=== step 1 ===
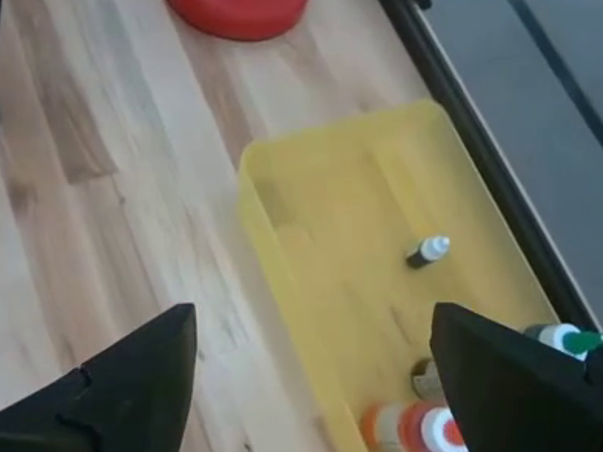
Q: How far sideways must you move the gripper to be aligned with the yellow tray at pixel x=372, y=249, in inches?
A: 3.2 in right
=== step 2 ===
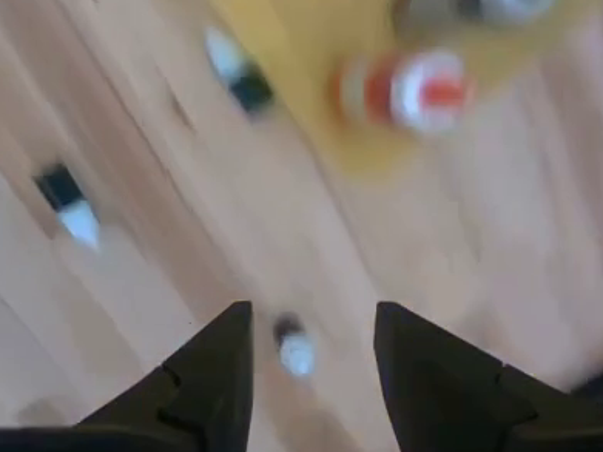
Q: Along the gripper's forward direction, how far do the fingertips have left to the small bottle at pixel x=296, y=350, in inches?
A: roughly 7.0 in
